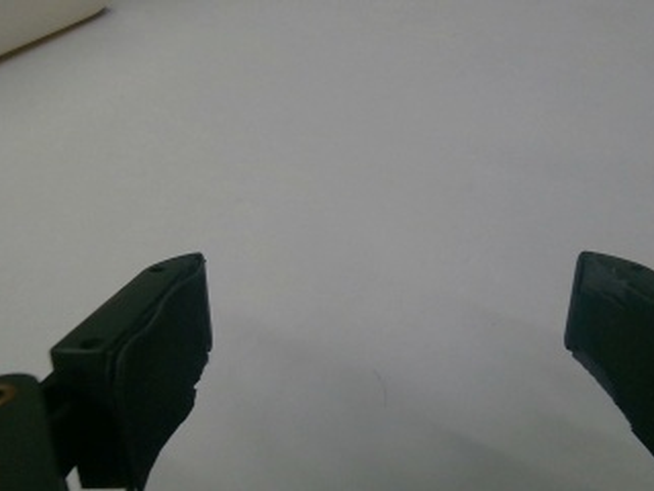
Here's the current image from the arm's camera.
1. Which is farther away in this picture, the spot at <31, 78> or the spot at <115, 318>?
The spot at <31, 78>.
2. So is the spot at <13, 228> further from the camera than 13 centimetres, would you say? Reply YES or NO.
YES.
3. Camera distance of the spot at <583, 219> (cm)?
About 17.6 centimetres.
